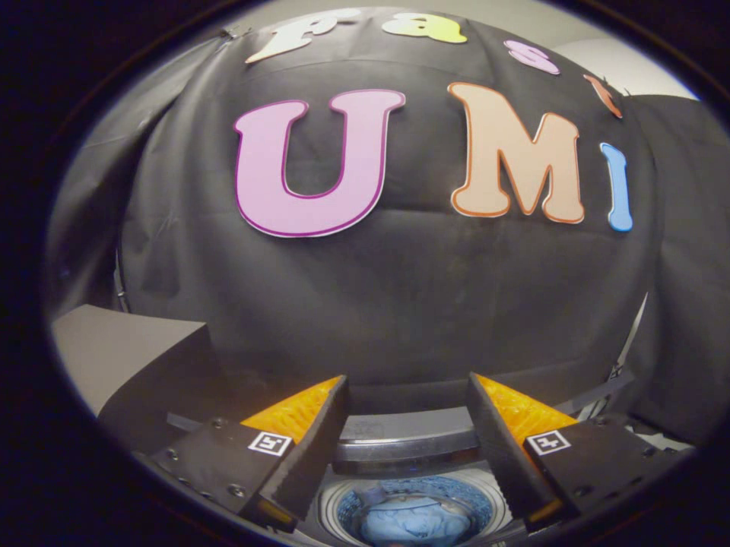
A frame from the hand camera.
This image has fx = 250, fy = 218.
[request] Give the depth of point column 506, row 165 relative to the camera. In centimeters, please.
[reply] ~32.9 cm
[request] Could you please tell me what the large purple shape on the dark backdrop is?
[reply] The letter U
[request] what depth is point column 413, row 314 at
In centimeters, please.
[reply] ~41.3 cm
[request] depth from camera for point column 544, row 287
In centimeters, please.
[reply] ~39.9 cm
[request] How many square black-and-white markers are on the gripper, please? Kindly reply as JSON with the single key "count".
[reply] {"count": 2}
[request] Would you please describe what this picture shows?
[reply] A fisheye view shows two gripper fingers with orange inserts in front of a black cloth decorated with colourful letters, with a round opening holding something blue below.
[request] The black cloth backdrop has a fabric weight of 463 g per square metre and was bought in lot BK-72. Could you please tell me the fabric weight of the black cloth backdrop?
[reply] The black cloth backdrop has a fabric weight of 463 g per square metre.
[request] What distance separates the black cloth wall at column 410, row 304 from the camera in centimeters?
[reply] ~40.9 cm
